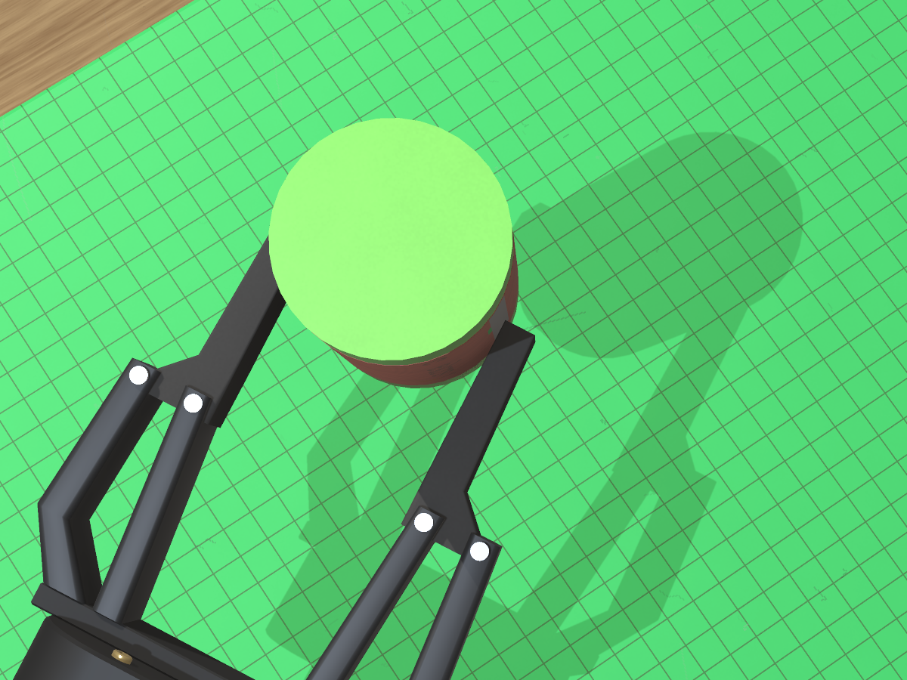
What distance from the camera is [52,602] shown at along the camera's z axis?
0.50 meters

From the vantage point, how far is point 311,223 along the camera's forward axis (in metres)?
0.45

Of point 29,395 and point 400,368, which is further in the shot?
point 29,395

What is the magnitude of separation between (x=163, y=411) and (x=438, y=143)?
298 mm

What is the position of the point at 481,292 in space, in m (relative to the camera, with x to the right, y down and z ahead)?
(0.006, -0.010, 0.445)

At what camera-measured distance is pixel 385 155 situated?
0.45m

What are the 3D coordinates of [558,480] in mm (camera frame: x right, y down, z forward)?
(37, 49, 721)

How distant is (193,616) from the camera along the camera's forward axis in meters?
0.71

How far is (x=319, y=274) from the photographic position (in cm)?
44.7

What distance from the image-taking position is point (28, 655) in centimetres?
49.4

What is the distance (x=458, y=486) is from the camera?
1.644 ft

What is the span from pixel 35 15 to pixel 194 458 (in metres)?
1.21

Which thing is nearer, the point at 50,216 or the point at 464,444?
the point at 464,444

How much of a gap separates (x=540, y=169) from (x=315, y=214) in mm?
307

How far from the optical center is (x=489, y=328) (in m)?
0.48

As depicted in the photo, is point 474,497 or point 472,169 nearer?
point 472,169

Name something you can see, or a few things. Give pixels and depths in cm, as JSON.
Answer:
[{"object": "bottle", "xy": [397, 251], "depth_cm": 44.7}]

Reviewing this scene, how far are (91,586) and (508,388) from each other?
0.373ft
